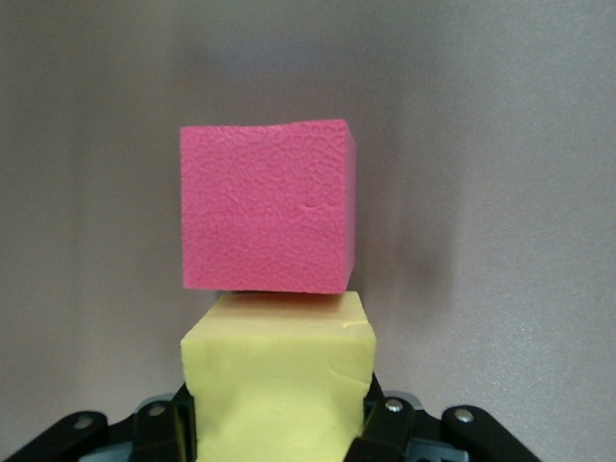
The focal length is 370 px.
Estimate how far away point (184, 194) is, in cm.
13.4
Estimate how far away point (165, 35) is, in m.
0.203
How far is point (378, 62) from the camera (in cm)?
17.2
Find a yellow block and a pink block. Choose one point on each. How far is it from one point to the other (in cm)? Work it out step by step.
Yellow block: at (279, 365), depth ≈ 11.8 cm
Pink block: at (268, 192), depth ≈ 12.8 cm
Offset across the image ≈ 5.6 cm
Depth offset = 12.8 - 11.8 = 1.0 cm
Total distance = sqrt(offset across the image^2 + depth offset^2) = sqrt(5.6^2 + 1.0^2) = 5.7 cm
